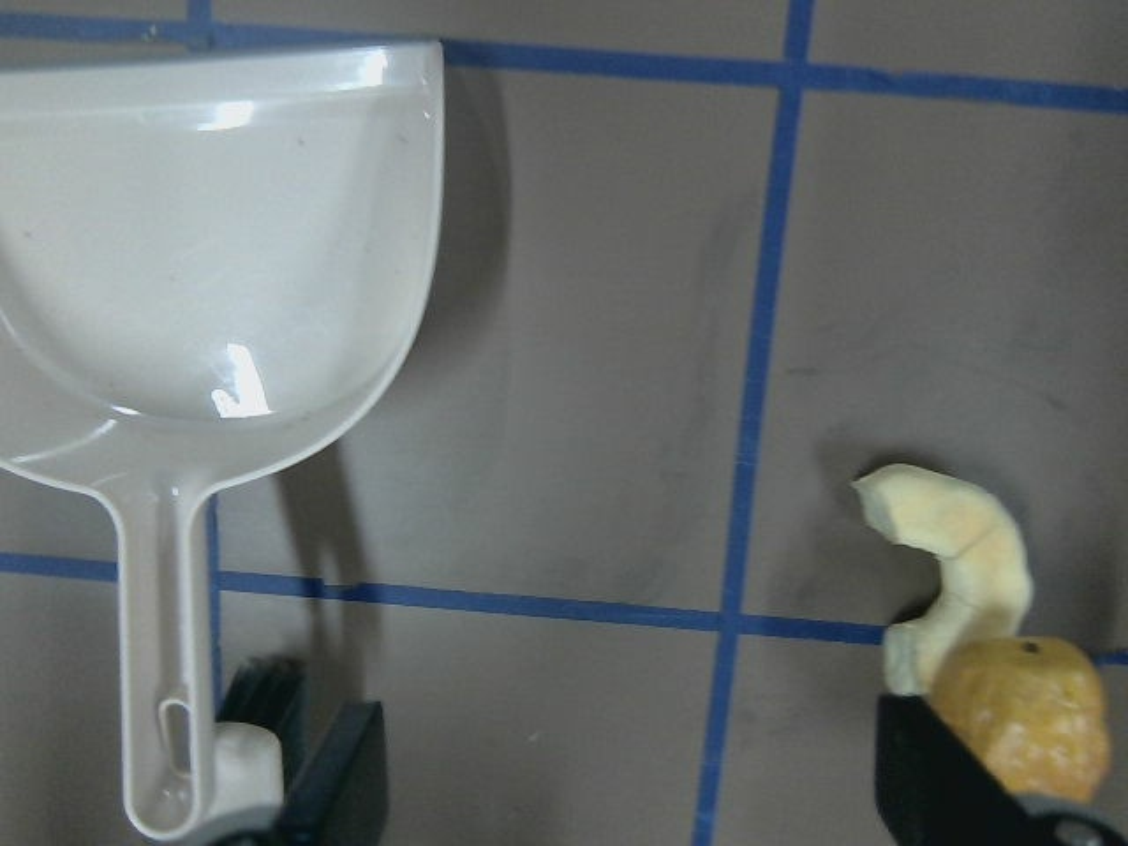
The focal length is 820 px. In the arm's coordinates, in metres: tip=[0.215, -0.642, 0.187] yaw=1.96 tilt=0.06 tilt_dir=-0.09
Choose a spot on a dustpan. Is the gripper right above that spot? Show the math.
Dustpan: pixel (194, 249)
Spot straight below the gripper: (611, 483)
Gap right in the picture ≈ -0.173 m
Gap up in the picture ≈ 0.105 m
Picture right, in the arm's axes = (cos(yaw), sin(yaw)) = (cos(1.96), sin(1.96)) = (-0.379, 0.925)
Picture up, in the arm's axes = (-sin(yaw), cos(yaw)) = (-0.925, -0.379)
Move = gap right × picture right + gap up × picture up = -0.173 × (-0.379, 0.925) + 0.105 × (-0.925, -0.379) = (-0.032, -0.200) m
New position = tip + move = (0.215, -0.642) + (-0.032, -0.200) = (0.183, -0.842) m
Distance to move = √((-0.032)² + (-0.200)²) = 0.203 m
Lined up (within 0.02 m)? 0.203 ≥ 0.02, so no
